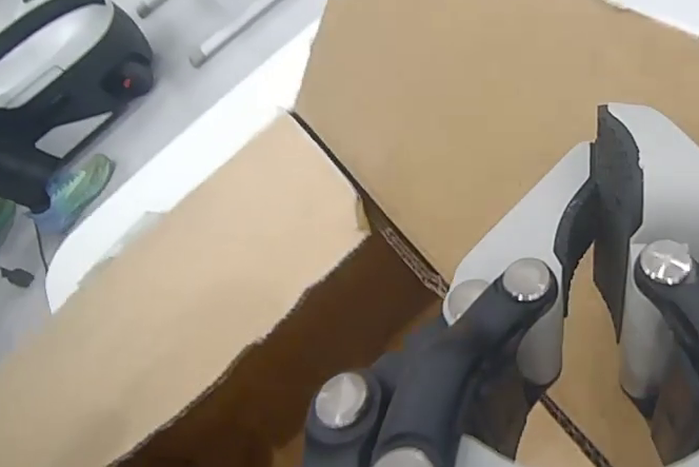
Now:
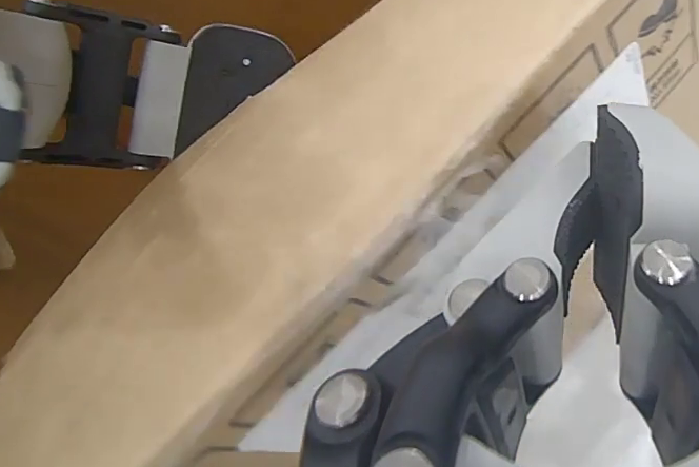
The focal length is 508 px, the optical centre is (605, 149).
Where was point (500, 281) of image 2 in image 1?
on the gripper
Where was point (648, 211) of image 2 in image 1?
moved
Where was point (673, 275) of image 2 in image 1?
moved
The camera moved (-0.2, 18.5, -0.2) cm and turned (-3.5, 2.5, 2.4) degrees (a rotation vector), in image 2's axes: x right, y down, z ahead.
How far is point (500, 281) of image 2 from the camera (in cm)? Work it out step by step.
In image 1: it moves with the camera, so can't triangulate
Depth ~ 8.5 cm
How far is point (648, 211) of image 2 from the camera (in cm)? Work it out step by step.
In image 1: it moved, so can't triangulate
Depth ~ 9.4 cm
